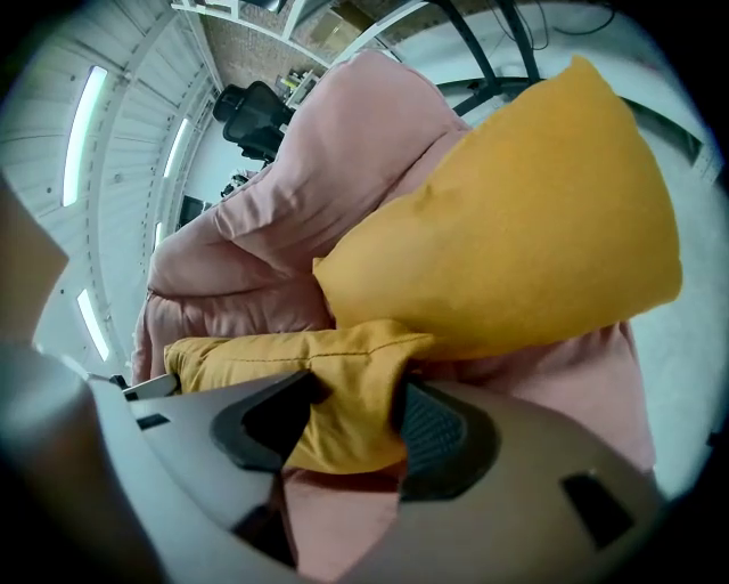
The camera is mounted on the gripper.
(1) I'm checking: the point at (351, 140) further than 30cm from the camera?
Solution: No.
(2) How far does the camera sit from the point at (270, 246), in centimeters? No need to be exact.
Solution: Its depth is about 29cm.
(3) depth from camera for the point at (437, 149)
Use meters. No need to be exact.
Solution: Roughly 0.16m.
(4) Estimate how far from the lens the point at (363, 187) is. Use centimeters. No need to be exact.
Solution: Depth: 20cm.
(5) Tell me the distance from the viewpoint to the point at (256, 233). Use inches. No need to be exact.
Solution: 10in or so.
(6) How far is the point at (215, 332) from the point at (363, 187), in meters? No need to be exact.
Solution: Around 0.40m, point to point.
